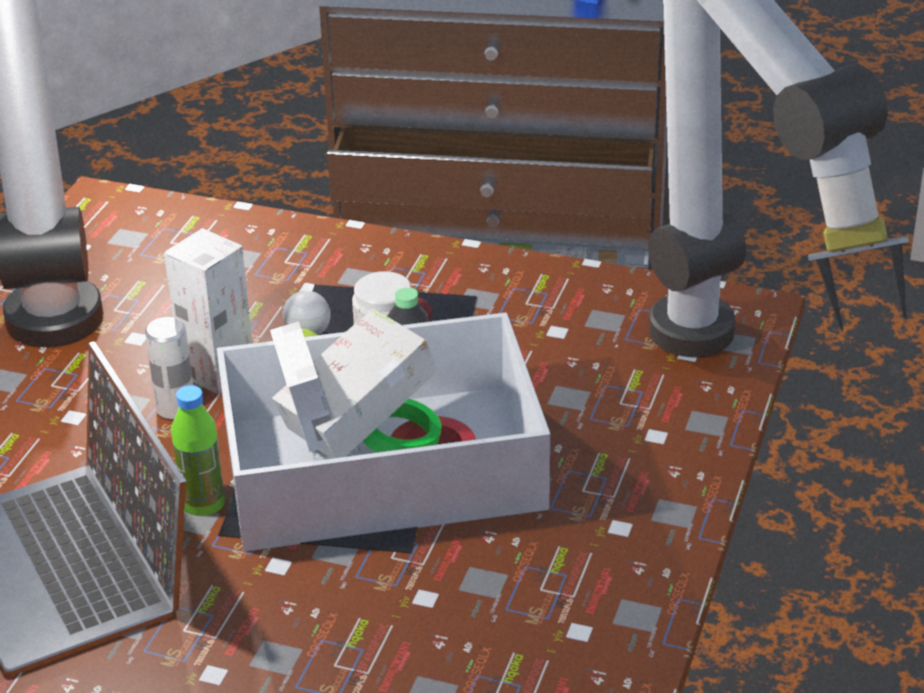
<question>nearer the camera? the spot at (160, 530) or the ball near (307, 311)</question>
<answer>the spot at (160, 530)</answer>
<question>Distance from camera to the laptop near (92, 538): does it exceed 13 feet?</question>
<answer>no</answer>
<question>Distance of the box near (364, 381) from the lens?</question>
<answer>7.5 feet</answer>
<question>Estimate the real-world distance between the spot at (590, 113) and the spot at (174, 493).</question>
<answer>6.8 feet</answer>
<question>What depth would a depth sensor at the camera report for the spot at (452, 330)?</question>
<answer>8.0 feet</answer>
